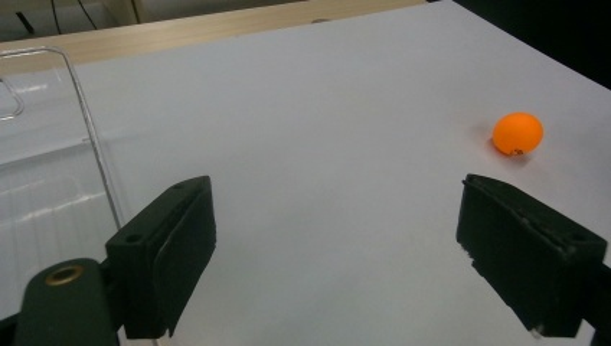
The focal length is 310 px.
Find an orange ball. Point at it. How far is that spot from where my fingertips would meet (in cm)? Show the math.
Where the fingertips would meet: pixel (334, 190), depth: about 11.2 cm
Orange ball: pixel (518, 129), depth: about 27.7 cm
Forward = object depth - fingertip depth = 27.7 - 11.2 = 16.5 cm
Right of the fingertips: about 18.1 cm
Down from the fingertips: about -4.5 cm
Distance = sqrt(forward^2 + right^2 + down^2) = sqrt(16.5^2 + 18.1^2 + (-4.5)^2) = 24.9 cm
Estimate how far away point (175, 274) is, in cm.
6.7
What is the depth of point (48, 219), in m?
0.196
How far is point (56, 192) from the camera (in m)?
0.208
